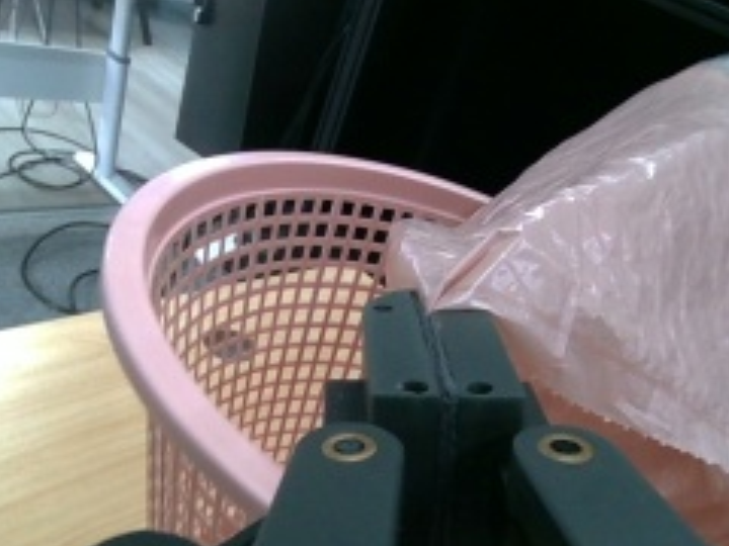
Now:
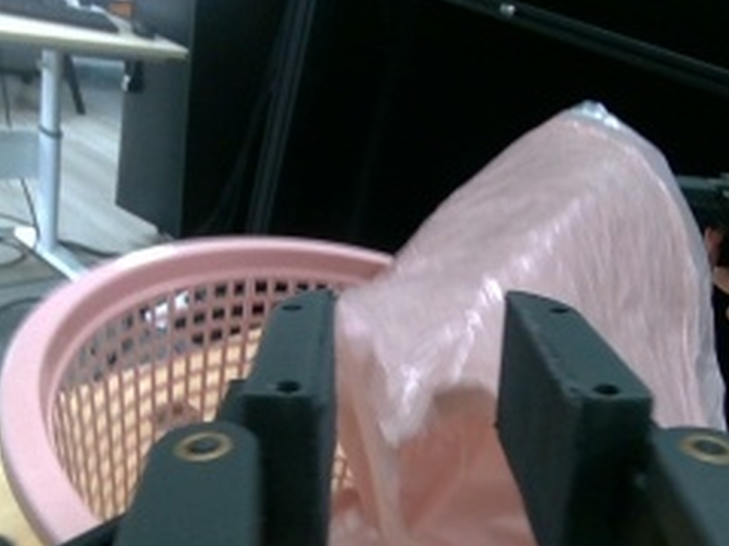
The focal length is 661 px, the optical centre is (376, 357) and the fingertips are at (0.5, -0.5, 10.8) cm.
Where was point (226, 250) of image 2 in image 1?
[313, 166]
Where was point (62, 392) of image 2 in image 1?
[152, 285]
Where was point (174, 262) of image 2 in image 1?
[260, 170]
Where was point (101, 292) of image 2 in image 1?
[191, 190]
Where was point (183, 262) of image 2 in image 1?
[271, 173]
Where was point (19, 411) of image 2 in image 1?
[128, 292]
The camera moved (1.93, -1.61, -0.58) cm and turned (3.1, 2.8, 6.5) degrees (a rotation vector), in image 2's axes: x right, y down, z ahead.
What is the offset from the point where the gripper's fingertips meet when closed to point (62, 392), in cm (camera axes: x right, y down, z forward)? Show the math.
In image 1: (152, 285)
Lens distortion: small
With the camera's turn undone = (152, 285) rotated by (-3.1, -2.8, -6.5) degrees = (111, 348)
Parallax in x = 111 - 62 = 49 px
Pixels from centre = 111 - 376 = -265 px
Depth = (focal length × move right - pixels from centre × move ahead) / parallax = (661 × 1.93 - (-265) × (-0.58)) / 49 = (1275.73 - 153.7) / 49 = 1122.03 / 49 = 22.9 cm
Right of the camera = (x - centre x) × depth / focal length = (62 - 376) × 22.9 / 661 = -10.9 cm
Down from the camera = (y - centre y) × depth / focal length = (392 - 357) × 22.9 / 661 = 1.2 cm
Offset = (right, down, depth) - fingertips = (-10.9, 1.2, 22.9) - (0.5, -0.5, 10.8) = (-11.4, 1.7, 12.1) cm
Is that point where the fingertips would close? no
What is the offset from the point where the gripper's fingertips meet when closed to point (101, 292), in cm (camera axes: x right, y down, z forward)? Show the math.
In image 1: (191, 190)
Lens distortion: small
With the camera's turn undone = (191, 190) rotated by (-3.1, -2.8, -6.5) degrees = (142, 249)
Parallax in y = 249 - 292 = -43 px
Pixels from centre = 249 - 357 = -108 px
Depth = (focal length × move down - pixels from centre × move ahead) / parallax = (661 × (-1.61) - (-108) × (-0.58)) / (-43) = (-1064.21 - 62.64) / (-43) = -1126.85 / (-43) = 26.2 cm
Right of the camera = (x - centre x) × depth / focal length = (101 - 376) × 26.2 / 661 = -10.9 cm
Down from the camera = (y - centre y) × depth / focal length = (292 - 357) × 26.2 / 661 = -2.6 cm
Offset = (right, down, depth) - fingertips = (-10.9, -2.6, 26.2) - (0.5, -0.5, 10.8) = (-11.4, -2.1, 15.4) cm
Is that point where the fingertips would close? no
